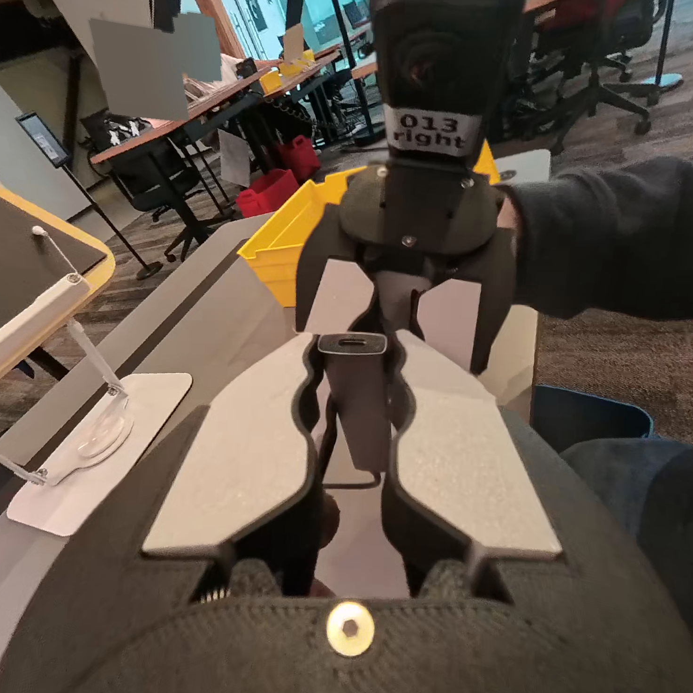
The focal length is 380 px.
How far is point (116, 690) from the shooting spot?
0.04 metres

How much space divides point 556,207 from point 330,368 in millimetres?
197

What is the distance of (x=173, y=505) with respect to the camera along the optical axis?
6.8cm

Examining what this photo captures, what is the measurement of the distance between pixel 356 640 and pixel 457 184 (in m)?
0.18

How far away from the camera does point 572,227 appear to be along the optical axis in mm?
237

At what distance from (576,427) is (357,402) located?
76.8cm

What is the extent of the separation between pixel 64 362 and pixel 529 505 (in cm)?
314.6

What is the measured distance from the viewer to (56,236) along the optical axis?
1.503 feet

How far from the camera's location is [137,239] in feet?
14.15

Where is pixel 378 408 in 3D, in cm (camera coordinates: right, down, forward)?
(1.2, 2.3, 13.7)

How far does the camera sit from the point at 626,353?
3.629ft

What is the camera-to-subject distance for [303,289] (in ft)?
0.56

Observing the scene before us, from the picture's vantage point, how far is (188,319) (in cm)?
66.4

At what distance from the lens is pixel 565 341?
4.010 ft

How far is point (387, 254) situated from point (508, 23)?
8.5 cm

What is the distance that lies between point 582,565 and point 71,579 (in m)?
0.08

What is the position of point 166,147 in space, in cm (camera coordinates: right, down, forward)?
(-131.5, -144.1, 287.9)

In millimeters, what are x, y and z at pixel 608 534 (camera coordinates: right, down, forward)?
(45, 32, 62)
